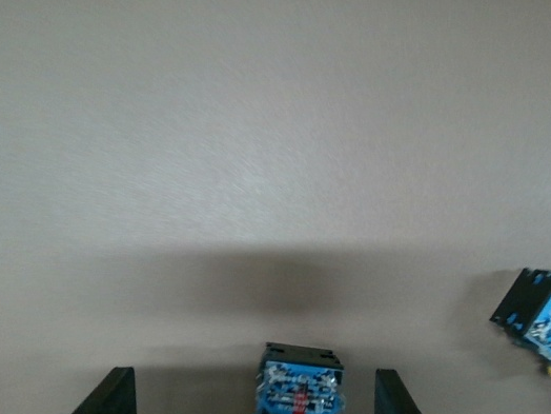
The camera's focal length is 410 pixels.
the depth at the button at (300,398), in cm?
16.4
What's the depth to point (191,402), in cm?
18.9
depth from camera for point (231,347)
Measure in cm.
19.1
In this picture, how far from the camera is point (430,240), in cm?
19.9
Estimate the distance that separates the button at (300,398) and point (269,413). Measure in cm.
1.4
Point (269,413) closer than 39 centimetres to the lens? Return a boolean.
true
